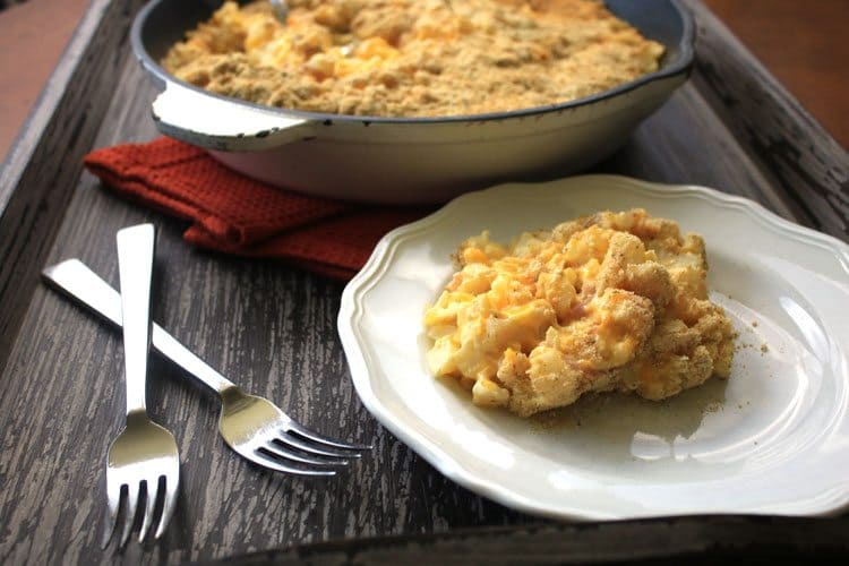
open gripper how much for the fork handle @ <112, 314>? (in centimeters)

Roughly 1.6cm.

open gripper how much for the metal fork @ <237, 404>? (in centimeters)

Roughly 2.2cm.

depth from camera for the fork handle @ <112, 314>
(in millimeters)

642mm.

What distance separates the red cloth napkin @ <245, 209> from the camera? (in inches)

About 27.5in.

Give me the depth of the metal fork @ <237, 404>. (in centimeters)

I'd estimate 58.7cm.

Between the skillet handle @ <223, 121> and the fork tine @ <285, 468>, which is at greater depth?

Farther: the skillet handle

